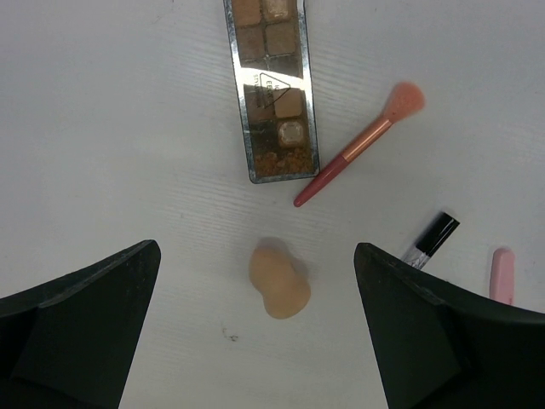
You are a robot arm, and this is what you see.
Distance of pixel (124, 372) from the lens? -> Roughly 4.6 in
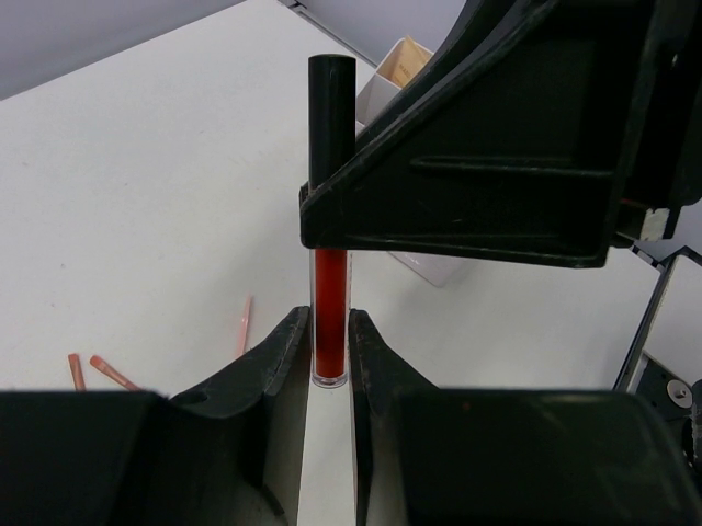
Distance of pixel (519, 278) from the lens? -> Roughly 19.3 in
